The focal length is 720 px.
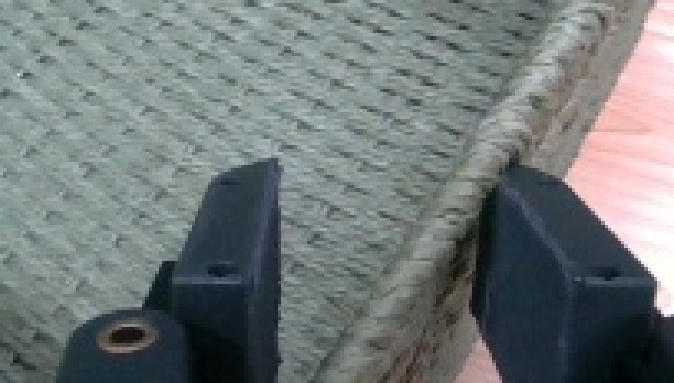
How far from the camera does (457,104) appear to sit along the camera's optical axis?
25.2cm

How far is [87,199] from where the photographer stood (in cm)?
23.1

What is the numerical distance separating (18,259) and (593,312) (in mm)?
190

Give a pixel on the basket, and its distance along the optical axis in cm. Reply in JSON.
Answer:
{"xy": [21, 8], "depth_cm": 28.4}

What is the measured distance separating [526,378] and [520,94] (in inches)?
2.09

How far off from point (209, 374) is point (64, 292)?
0.15 m

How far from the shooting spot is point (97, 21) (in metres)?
0.28

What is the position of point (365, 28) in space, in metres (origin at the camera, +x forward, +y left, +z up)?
(0.273, -0.010, 0.062)

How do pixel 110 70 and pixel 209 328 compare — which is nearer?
pixel 209 328

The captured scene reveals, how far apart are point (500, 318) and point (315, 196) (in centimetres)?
14.0

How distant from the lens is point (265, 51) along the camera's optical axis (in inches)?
10.55

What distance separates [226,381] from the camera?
77 millimetres

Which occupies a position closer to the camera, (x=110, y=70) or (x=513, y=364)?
(x=513, y=364)

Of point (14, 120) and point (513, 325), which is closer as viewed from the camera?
point (513, 325)

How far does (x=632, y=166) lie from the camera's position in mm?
238

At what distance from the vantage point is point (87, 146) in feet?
0.80

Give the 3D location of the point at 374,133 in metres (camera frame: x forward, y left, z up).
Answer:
(0.246, -0.013, 0.020)

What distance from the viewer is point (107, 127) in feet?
0.81
